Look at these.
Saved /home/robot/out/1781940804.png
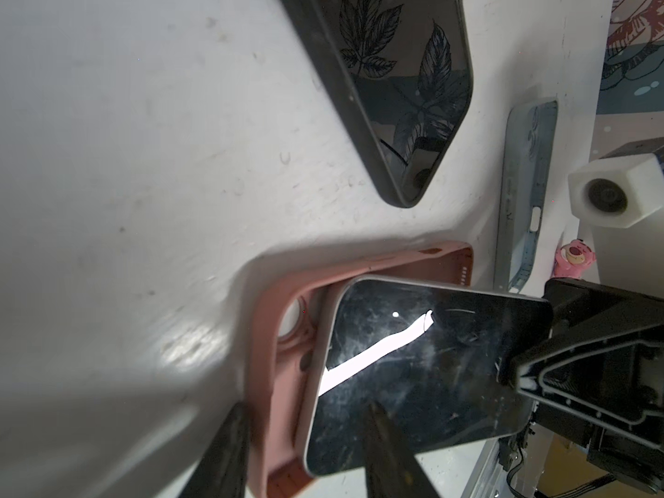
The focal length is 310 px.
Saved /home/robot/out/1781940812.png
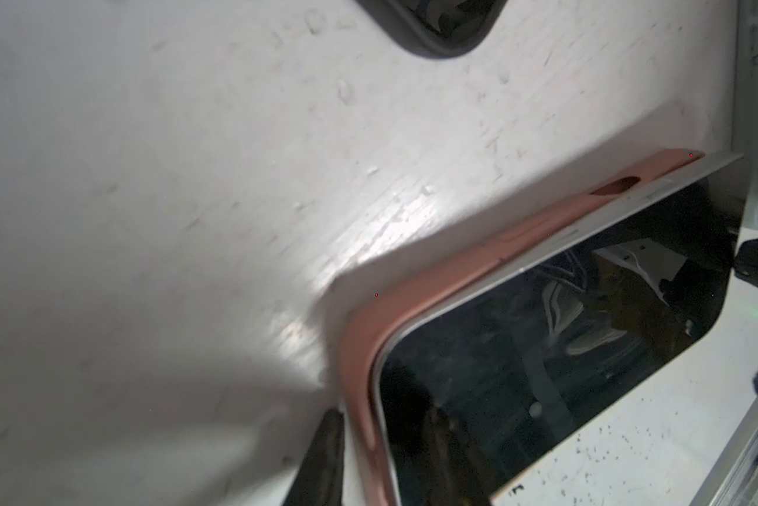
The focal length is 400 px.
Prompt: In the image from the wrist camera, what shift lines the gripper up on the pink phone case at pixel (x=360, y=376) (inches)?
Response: Left: 0.1 inches, up: 0.8 inches.

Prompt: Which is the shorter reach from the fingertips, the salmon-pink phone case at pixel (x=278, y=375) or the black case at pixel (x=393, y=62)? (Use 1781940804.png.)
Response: The salmon-pink phone case.

